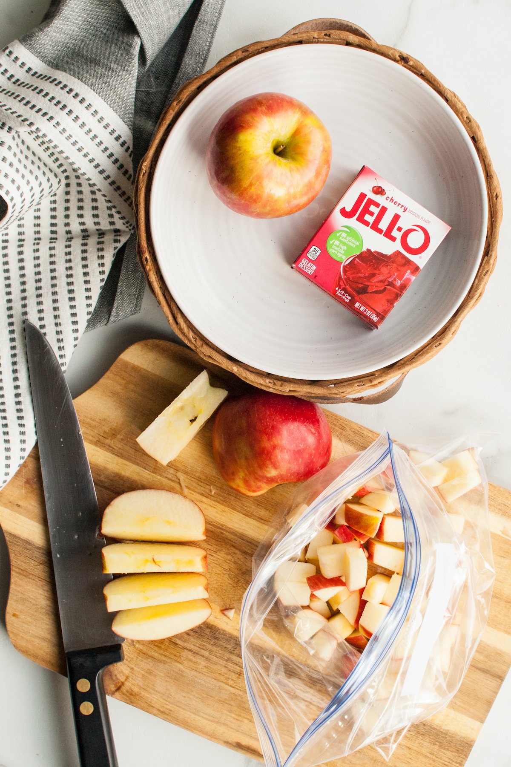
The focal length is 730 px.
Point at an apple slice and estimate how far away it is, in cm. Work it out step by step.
Position in the image: (153, 558)
Endpoints: (102, 557), (207, 559)
Size in pixels = sqrt((207 - 102)**2 + (559 - 557)**2) = 105 px
Actual size ~ 7.4 cm
Distance = focal length * actual size / size in pixels = 730 * 7.4 / 105 = 51.4 cm
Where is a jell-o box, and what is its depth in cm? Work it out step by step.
Position in the image: (371, 247)
Endpoints: (335, 299), (406, 196)
Size in pixels = sqrt((406 - 335)**2 + (299 - 196)**2) = 125 px
Actual size ~ 8.4 cm
Distance = focal length * actual size / size in pixels = 730 * 8.4 / 125 = 49.1 cm
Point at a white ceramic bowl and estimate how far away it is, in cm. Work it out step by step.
Position in the image: (265, 251)
Endpoints: (203, 333), (435, 94)
Size in pixels = sqrt((435 - 203)**2 + (333 - 94)**2) = 333 px
Actual size ~ 23.1 cm
Distance = focal length * actual size / size in pixels = 730 * 23.1 / 333 = 50.6 cm
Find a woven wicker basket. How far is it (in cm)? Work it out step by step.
Position in the image: (291, 384)
Endpoints: (300, 25), (328, 399)
Size in pixels = sqrt((328 - 300)**2 + (399 - 25)**2) = 375 px
Actual size ~ 24.9 cm
Distance = focal length * actual size / size in pixels = 730 * 24.9 / 375 = 48.5 cm
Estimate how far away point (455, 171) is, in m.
0.502
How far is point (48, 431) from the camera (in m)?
0.530
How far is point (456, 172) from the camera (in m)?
0.502
